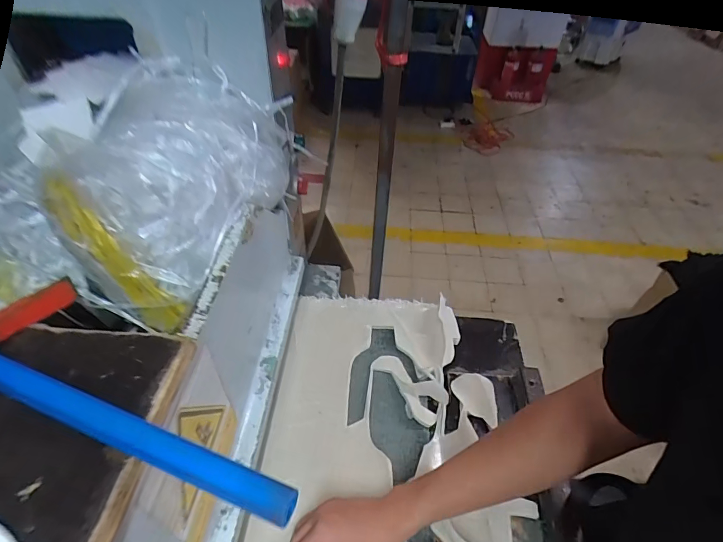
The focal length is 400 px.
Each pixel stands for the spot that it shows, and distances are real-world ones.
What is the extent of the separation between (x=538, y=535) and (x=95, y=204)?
0.608 metres

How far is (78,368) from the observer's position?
291 mm

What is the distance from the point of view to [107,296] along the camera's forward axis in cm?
40.1

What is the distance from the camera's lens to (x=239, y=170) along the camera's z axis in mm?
451

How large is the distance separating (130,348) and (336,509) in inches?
11.81

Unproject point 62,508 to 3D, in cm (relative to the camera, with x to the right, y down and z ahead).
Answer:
(-17.0, 13.5, 22.8)

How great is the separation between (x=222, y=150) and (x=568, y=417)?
0.458m

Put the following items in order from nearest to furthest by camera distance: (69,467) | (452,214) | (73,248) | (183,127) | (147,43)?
(69,467), (73,248), (183,127), (147,43), (452,214)

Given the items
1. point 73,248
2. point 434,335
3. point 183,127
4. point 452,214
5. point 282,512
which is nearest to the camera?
point 282,512

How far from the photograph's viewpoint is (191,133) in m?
0.404

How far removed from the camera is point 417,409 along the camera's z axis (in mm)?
584

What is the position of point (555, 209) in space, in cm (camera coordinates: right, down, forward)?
(130.1, -41.3, 266.9)

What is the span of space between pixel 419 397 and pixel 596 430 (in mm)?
263

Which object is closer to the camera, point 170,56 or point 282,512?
point 282,512

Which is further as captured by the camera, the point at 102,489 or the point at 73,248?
the point at 73,248

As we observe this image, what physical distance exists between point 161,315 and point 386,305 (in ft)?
1.291

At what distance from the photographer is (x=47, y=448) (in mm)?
251

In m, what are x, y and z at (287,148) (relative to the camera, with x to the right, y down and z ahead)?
(-0.098, -0.161, 0.525)

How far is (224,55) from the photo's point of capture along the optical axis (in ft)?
1.518

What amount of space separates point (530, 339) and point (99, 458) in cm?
191.9

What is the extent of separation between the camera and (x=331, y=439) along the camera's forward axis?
0.550 meters

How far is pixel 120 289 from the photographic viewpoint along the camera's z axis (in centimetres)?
38.7

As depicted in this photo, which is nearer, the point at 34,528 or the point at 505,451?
the point at 34,528
